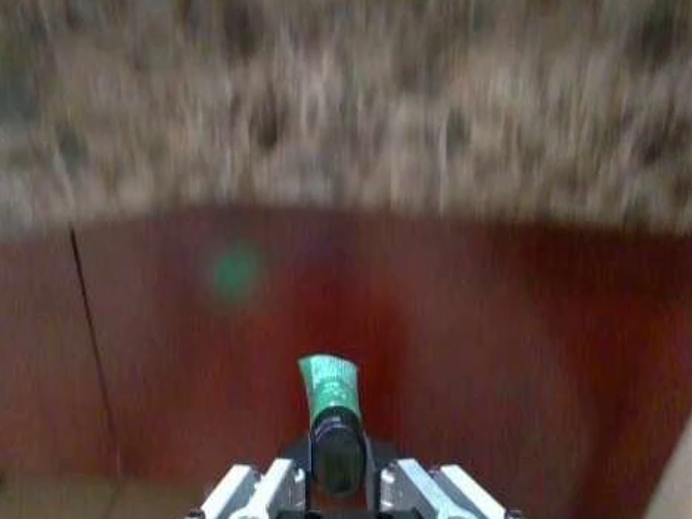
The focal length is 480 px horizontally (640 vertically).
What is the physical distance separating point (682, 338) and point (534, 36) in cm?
33.4

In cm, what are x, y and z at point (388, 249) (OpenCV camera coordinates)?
(4.4, -0.7, 51.3)

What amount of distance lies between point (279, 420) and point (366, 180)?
308 mm

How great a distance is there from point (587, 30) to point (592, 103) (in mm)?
46

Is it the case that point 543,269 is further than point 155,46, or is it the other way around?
point 543,269

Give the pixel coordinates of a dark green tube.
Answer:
[329,404]

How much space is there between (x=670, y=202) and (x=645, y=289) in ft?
0.27

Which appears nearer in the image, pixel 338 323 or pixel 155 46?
pixel 155 46

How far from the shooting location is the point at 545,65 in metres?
0.41

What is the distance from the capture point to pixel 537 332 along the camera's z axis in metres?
0.56

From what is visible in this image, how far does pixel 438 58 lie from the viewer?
1.348 ft

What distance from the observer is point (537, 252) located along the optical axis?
51.3cm

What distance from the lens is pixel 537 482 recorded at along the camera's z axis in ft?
2.19

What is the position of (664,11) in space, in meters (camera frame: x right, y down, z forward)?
(0.251, -0.147, 0.408)

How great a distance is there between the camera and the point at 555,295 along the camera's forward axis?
1.755ft

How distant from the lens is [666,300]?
0.54 m

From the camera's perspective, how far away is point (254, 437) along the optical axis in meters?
0.65
